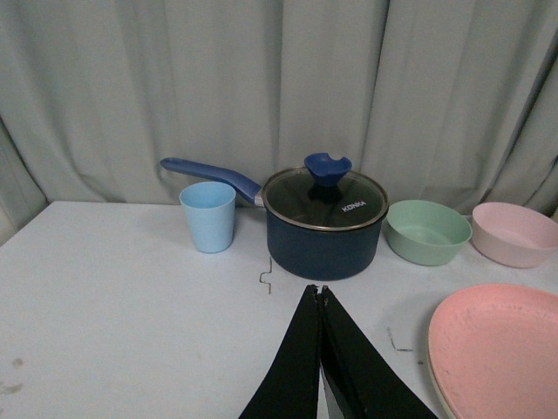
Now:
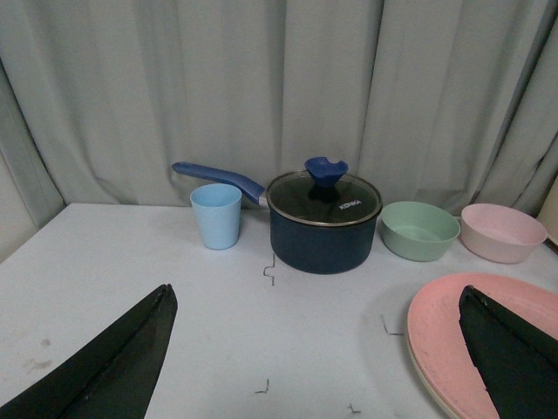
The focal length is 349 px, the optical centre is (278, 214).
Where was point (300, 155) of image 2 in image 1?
[299, 150]
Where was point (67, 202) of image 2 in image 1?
[49, 200]
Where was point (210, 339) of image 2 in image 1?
[200, 357]
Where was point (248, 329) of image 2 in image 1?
[241, 345]
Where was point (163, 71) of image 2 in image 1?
[148, 57]
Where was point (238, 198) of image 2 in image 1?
[232, 198]
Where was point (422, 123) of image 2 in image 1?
[432, 116]
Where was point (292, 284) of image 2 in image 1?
[290, 292]
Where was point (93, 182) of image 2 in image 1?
[76, 179]
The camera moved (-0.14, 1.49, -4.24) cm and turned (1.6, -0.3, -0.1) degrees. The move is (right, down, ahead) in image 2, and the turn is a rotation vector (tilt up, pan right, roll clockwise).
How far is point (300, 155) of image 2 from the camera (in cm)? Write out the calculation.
In image 1: (299, 150)
Lens distortion: small
Without the rotation = (299, 150) rotated by (-1.6, 0.3, 0.1) degrees = (301, 160)
Parallax in y = 160 − 155 = 5 px, too small to triangulate
Depth ≈ 56.9 cm
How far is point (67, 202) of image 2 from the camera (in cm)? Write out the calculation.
In image 1: (49, 200)
Lens distortion: small
Without the rotation = (49, 200) rotated by (-1.6, 0.3, 0.1) degrees = (52, 209)
Parallax in x = 52 − 67 = -15 px
Pixels from centre = 52 − 278 = -226 px
Depth = (focal length × move right − pixels from centre × move ahead) / parallax = (349 × (-0.14) − (-226) × (-4.24)) / (-15) = (-48.86 − 958.24) / (-15) = -1007.1 / (-15) = 67.1 cm
